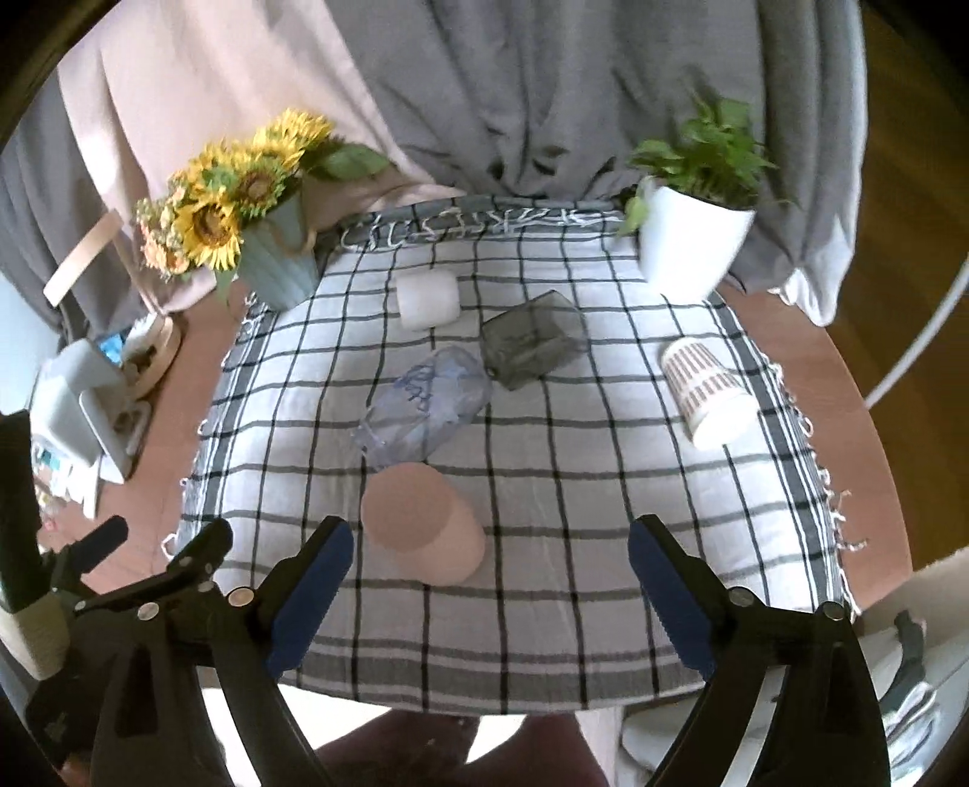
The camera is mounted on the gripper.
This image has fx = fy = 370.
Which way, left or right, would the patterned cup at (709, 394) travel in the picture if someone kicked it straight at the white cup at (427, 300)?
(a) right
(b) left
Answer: b
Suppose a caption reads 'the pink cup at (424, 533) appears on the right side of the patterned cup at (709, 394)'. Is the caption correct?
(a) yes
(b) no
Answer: b
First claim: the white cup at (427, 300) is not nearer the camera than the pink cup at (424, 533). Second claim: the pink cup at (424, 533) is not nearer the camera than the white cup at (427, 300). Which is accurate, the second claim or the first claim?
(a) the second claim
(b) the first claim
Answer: b
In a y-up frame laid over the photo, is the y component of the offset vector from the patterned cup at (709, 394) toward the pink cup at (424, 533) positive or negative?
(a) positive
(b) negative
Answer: b
